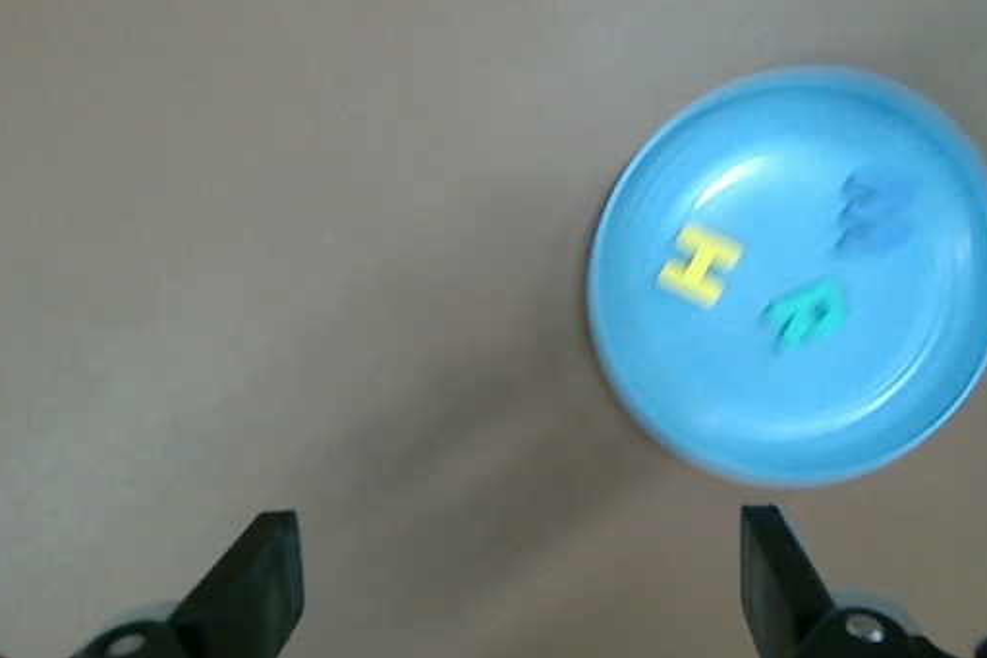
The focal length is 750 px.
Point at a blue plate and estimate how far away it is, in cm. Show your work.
Location: (802, 263)
Edge pixels: (648, 429), (953, 125)
Size in the image = sqrt((953 - 648)^2 + (429 - 125)^2) = 431 px
True size: about 20.2 cm
Distance from the camera = focal length * true size / size in the image = 750 * 20.2 / 431 = 35.2 cm
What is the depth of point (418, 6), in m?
0.370
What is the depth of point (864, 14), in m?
0.365
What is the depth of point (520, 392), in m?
0.390
